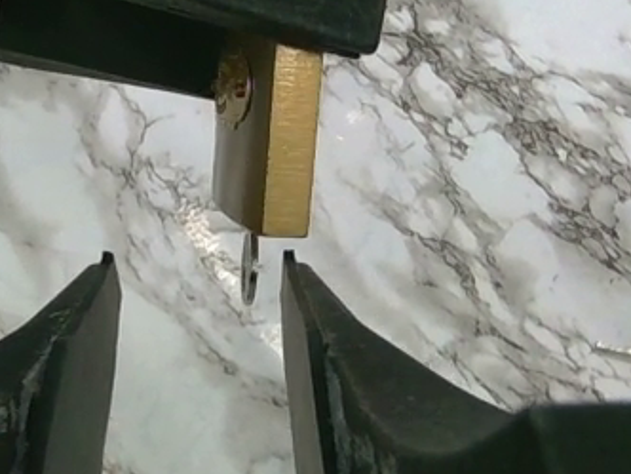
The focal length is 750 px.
Point (156, 73) appears at a camera distance of 18.3 cm.
From where the picture was taken, point (362, 42) is about 12.3 cm away.
From the lens, point (447, 318) is about 41.2 cm away.
As far as I can tell, point (607, 160) is 44.6 cm from the camera.
